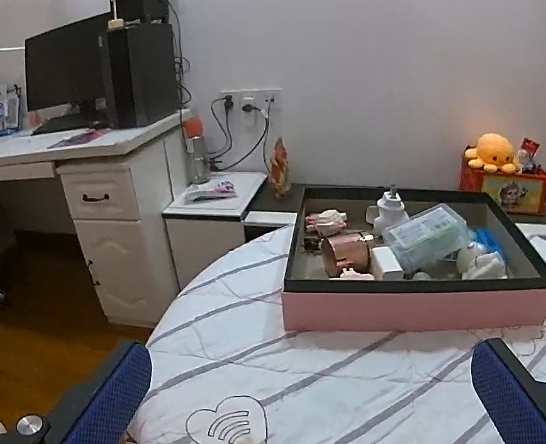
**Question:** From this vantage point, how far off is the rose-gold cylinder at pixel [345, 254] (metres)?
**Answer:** 0.43 meters.

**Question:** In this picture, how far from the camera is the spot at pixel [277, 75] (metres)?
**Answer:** 1.45 meters.

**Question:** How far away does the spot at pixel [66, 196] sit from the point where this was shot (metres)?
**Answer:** 1.22 meters.

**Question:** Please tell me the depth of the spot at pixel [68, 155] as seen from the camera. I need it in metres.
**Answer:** 1.15 meters.

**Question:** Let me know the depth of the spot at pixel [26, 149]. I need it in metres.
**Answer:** 1.26 meters.

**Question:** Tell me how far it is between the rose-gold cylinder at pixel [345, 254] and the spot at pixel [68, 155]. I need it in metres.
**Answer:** 1.08 meters.

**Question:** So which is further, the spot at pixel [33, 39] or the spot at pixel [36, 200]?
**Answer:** The spot at pixel [36, 200].

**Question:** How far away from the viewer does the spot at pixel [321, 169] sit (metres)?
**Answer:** 1.57 meters.

